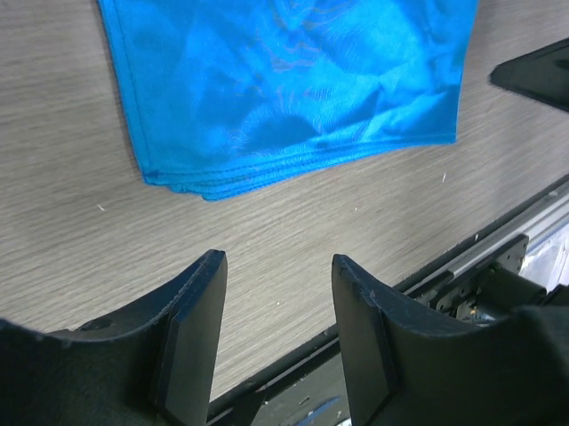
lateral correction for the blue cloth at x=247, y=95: Left.
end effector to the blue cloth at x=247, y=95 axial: 9 centimeters.
